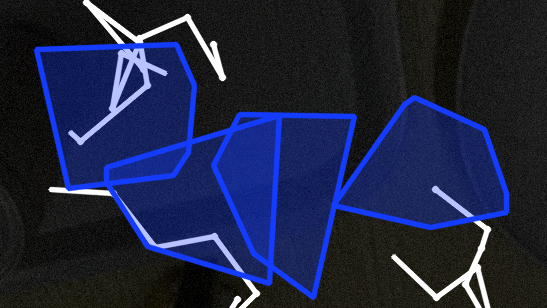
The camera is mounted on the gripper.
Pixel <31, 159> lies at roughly 23.0 cm from the camera.
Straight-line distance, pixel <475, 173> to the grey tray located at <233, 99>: 11.4 cm.
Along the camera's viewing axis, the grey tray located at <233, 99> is 31.7 cm out.
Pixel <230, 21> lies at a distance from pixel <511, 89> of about 12.6 cm.
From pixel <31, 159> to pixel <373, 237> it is 18.6 cm.
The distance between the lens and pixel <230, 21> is 30.0 cm.
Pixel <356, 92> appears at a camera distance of 31.9 cm.
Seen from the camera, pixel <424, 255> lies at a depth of 36.8 cm.
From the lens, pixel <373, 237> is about 36.0 cm away.
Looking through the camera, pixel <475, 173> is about 32.9 cm away.
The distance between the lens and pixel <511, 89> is 32.0 cm.
